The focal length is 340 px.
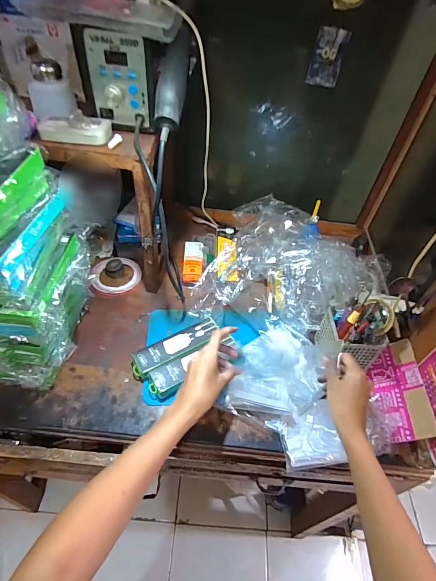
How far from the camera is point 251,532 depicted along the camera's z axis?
3.549 ft

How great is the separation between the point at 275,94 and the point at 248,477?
97.2 cm

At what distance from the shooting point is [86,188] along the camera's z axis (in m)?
0.72

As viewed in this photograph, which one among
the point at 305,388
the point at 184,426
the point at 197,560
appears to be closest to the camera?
the point at 184,426

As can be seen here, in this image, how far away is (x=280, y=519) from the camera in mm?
1090

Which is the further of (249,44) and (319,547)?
(319,547)

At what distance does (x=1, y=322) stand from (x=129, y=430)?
24.1cm

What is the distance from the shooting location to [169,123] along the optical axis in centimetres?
44.8

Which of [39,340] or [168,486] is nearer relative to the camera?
[39,340]

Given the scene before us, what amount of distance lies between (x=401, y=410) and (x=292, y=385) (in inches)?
6.82

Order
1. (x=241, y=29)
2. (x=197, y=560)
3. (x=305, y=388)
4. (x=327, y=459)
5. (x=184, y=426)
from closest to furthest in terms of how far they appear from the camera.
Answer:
(x=184, y=426) < (x=327, y=459) < (x=305, y=388) < (x=241, y=29) < (x=197, y=560)

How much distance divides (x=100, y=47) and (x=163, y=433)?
1.651 ft

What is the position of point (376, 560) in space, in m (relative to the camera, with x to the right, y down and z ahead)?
(0.158, 0.268, 0.340)

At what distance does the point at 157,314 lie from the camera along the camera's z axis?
67.2 cm

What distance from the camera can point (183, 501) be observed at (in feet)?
3.64

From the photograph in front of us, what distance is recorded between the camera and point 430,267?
22.78 inches

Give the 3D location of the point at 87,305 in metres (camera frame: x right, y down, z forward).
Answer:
(-0.253, 0.029, 0.664)

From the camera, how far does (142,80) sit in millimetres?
476

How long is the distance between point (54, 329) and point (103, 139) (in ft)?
0.91

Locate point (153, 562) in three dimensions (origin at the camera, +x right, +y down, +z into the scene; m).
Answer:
(-0.187, 0.796, 1.003)

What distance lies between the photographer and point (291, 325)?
638 mm

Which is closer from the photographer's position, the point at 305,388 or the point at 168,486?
the point at 305,388

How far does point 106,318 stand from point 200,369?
264 mm
